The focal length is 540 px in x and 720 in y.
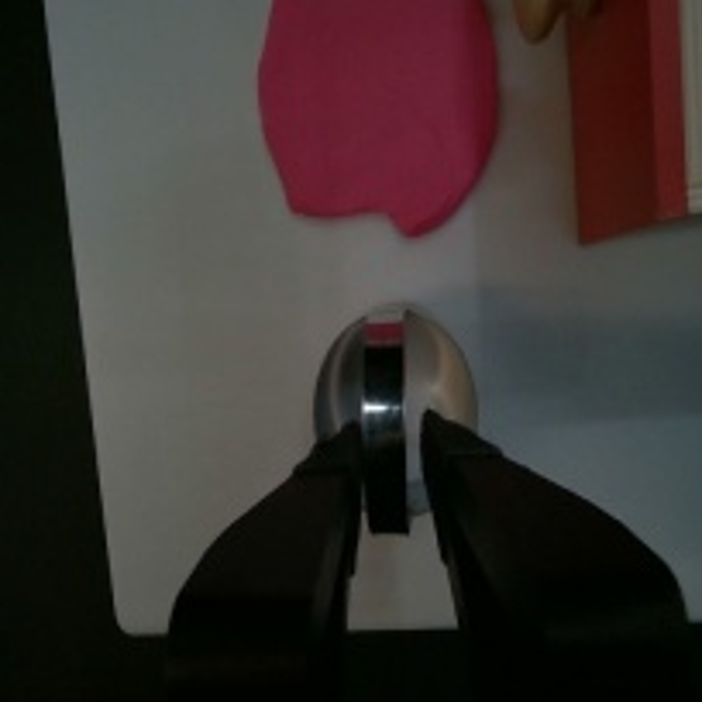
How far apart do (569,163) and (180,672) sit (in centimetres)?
18.7

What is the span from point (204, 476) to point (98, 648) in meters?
0.089

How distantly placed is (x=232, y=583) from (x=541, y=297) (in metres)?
0.163

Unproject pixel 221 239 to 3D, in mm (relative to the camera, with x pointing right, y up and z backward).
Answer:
(-53, 34, -224)

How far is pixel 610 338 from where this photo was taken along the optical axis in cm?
20.2

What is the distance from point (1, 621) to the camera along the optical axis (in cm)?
26.1

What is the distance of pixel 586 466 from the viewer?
0.207 m

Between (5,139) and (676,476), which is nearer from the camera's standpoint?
(676,476)

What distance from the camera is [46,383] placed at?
9.72 inches

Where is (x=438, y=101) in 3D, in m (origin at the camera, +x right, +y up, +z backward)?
(0.033, 0.069, -0.201)

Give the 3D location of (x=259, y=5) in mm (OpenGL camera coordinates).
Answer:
(-36, 102, -215)

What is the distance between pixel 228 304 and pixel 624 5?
15.8cm

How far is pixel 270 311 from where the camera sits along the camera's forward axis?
223mm

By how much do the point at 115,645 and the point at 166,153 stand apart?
0.171m

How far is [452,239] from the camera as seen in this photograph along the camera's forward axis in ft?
0.685

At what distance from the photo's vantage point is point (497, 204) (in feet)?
0.673

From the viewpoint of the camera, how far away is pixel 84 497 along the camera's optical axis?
0.812ft

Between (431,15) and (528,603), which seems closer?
(528,603)

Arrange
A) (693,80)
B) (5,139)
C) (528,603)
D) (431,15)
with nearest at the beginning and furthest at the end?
1. (528,603)
2. (693,80)
3. (431,15)
4. (5,139)

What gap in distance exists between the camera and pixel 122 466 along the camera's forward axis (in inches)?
9.47

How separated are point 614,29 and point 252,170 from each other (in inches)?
5.28

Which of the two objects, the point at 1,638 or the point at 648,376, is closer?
the point at 648,376

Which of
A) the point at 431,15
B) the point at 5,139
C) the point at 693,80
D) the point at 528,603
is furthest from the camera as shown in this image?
the point at 5,139
